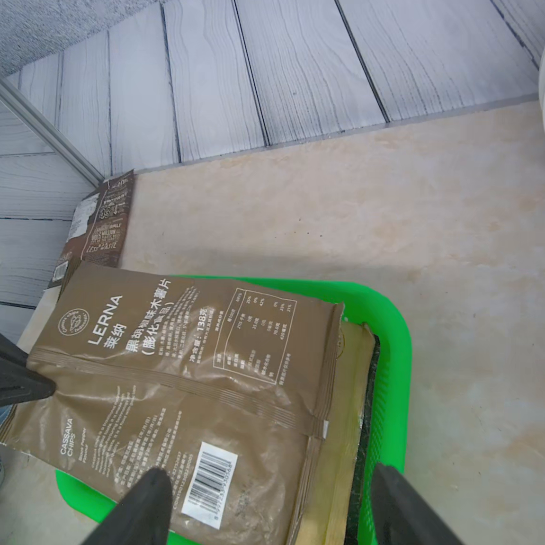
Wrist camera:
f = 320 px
jaw tip to the basket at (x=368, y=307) distance: 25 cm.
the tan bag at (x=191, y=368) left or right of hand: Left.
jaw tips to the tan bag at (x=191, y=368) forward along the approach axis: 13 cm.
